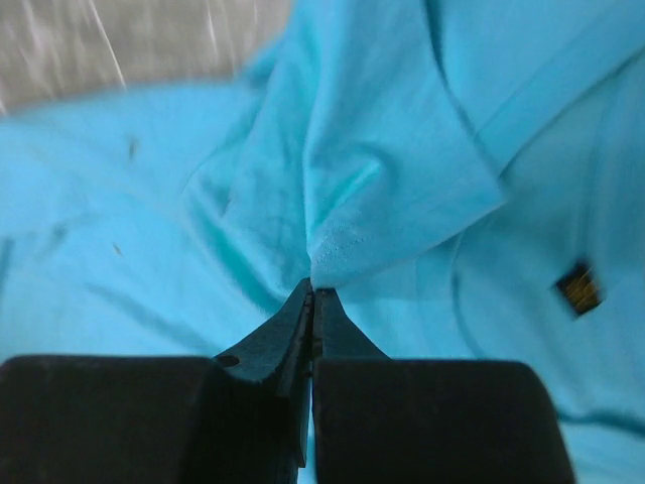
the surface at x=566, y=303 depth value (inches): 6.4
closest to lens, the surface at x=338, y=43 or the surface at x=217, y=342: surface at x=338, y=43
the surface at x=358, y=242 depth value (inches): 6.5
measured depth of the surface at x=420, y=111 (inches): 6.2
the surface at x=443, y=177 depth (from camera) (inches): 6.3
